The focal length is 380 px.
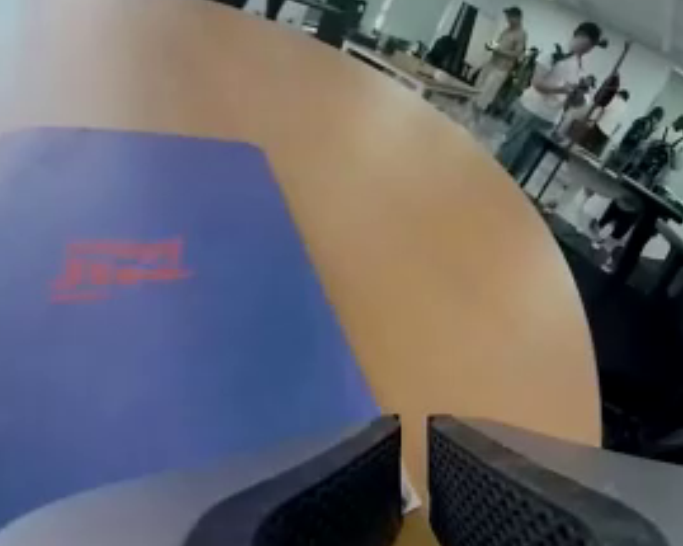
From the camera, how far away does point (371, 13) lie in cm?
478.7

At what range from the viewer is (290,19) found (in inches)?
161.82

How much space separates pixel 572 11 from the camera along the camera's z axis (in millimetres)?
4340

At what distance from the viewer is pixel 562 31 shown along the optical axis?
4553 millimetres

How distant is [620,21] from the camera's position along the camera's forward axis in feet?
12.937

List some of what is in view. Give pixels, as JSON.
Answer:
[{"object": "blue cover", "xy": [92, 333]}]

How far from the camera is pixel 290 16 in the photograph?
4.097 meters
